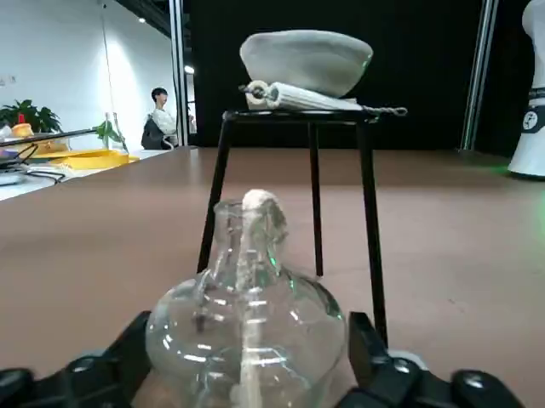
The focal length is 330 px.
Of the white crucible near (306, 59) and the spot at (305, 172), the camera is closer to the white crucible near (306, 59).
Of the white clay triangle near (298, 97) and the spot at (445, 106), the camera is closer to the white clay triangle near (298, 97).
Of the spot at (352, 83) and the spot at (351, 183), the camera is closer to the spot at (352, 83).
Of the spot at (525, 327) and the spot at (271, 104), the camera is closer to the spot at (271, 104).
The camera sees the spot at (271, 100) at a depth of 5.5 inches.
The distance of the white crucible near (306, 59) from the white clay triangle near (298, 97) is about 0.7 inches.
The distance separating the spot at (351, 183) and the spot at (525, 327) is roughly 17.9 inches.
